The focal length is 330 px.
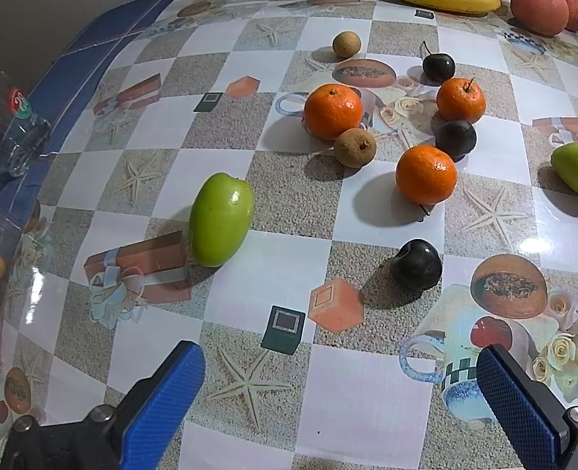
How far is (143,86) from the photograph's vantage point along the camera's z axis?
304mm

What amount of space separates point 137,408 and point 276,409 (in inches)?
4.14

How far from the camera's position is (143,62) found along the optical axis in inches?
12.60

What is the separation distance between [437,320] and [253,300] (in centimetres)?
10.5

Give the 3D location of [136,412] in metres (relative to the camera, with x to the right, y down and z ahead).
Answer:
(-0.041, 0.044, 0.069)

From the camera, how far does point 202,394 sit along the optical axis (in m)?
0.169

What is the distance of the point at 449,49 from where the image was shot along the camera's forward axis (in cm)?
24.4

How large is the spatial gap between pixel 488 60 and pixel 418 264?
0.749 feet

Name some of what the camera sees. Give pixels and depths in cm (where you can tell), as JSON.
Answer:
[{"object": "glass mug", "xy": [10, 128]}, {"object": "long green fruit", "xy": [221, 219], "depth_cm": 17.7}]

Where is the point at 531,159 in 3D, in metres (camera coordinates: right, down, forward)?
(0.176, -0.058, 0.188)

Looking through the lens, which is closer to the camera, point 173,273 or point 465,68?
point 173,273

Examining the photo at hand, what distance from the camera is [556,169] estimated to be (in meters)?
0.171

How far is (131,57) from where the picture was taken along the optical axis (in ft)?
1.085

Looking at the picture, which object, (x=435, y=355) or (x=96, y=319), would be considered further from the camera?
(x=96, y=319)

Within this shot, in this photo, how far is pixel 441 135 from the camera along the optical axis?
0.192 metres

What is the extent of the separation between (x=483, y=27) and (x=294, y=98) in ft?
0.764

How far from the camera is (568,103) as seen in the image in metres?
0.201

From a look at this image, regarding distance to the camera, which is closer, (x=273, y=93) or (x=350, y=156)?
(x=350, y=156)
